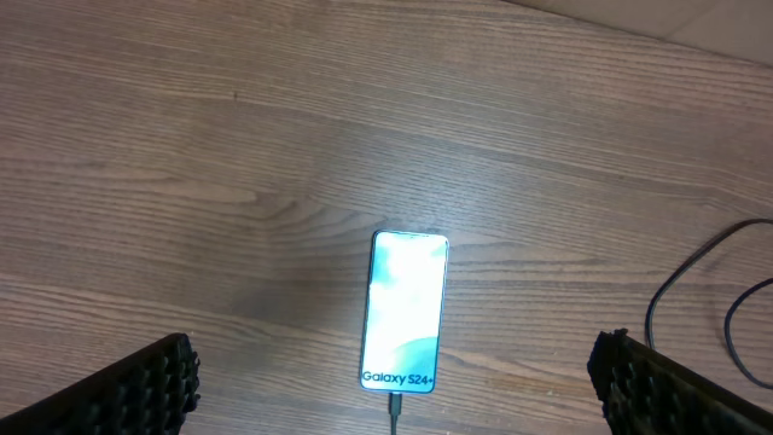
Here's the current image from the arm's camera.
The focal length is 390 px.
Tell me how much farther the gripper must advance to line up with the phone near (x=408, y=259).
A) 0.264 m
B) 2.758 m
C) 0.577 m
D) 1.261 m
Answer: A)
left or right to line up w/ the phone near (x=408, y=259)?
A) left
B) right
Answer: B)
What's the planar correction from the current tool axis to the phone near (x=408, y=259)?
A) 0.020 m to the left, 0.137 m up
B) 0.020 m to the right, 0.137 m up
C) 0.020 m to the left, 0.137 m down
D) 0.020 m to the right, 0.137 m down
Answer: D)
